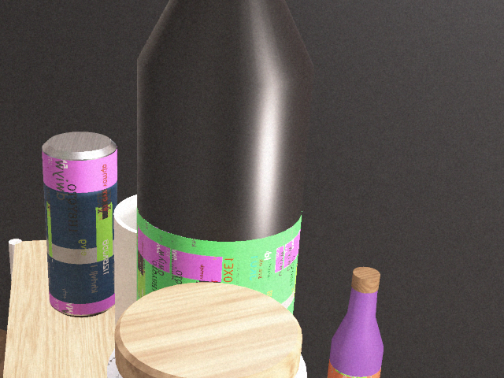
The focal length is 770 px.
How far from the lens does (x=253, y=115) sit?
1.148 ft

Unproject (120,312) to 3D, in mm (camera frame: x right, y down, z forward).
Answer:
(-90, 84, 524)

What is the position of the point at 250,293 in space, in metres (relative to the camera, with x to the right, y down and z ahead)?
(-0.001, 0.047, 0.348)

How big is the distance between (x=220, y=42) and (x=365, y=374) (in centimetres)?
60.6

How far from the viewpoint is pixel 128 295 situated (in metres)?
0.51

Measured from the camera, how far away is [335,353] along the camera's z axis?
87.3 centimetres

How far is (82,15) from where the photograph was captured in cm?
120.7

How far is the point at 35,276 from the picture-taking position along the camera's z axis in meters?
0.64

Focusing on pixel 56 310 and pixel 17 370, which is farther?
pixel 56 310

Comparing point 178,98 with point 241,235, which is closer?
point 178,98

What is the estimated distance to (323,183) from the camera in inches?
44.64

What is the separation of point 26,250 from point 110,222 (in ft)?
0.50

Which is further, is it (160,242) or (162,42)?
(160,242)

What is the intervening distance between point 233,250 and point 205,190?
3.4 cm

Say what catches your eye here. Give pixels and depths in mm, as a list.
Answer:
- can (80, 221): 552 mm

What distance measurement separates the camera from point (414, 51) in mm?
1017

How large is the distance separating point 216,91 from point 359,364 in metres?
0.58

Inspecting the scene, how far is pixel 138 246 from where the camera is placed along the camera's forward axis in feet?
1.32
